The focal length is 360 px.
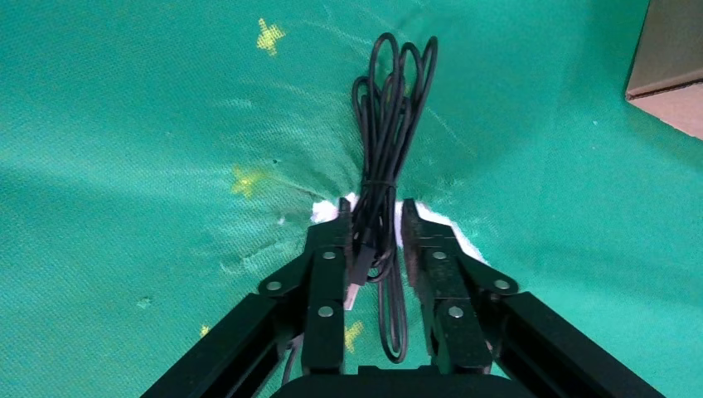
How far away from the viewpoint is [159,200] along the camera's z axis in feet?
0.68

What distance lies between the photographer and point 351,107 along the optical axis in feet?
0.73

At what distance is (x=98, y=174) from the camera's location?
0.20 m

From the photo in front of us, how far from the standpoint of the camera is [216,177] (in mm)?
211

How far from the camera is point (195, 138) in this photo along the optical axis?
0.21m

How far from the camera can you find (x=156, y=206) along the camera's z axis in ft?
0.68

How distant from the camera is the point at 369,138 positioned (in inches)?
8.56

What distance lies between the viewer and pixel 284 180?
0.716ft
